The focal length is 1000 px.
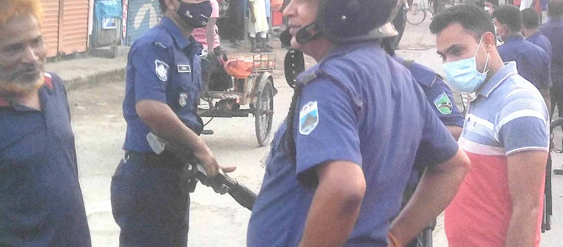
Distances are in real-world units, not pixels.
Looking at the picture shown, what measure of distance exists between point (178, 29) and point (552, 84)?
20.3 ft

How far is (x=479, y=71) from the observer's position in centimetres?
368

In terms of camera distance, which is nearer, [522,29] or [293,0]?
[293,0]

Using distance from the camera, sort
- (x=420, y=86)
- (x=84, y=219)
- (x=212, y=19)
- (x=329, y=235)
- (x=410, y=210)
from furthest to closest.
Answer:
(x=212, y=19)
(x=420, y=86)
(x=84, y=219)
(x=410, y=210)
(x=329, y=235)

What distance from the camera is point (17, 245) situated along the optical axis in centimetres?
300

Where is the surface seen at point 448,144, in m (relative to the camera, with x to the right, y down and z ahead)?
(0.45, 0.06, 2.66)

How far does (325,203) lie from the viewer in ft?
7.02

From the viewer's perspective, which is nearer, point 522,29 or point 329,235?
point 329,235

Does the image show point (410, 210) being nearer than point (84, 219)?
Yes

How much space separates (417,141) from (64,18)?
1567cm

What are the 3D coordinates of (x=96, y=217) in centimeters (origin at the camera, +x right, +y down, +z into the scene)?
(-143, 73, 793)

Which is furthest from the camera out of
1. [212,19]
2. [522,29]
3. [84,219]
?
[212,19]

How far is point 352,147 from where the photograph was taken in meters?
2.17

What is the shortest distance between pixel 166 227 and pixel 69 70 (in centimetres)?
1188

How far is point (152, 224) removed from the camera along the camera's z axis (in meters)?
4.38

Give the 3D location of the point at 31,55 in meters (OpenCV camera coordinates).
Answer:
(-0.75, -0.21, 3.06)

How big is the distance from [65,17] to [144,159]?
45.0 ft

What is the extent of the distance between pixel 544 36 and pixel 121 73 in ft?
29.5

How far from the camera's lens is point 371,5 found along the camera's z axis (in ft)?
7.92

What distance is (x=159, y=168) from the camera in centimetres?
441

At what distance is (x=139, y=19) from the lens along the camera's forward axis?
70.2 feet

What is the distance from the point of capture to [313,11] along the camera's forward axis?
2.43 m

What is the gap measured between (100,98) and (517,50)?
337 inches
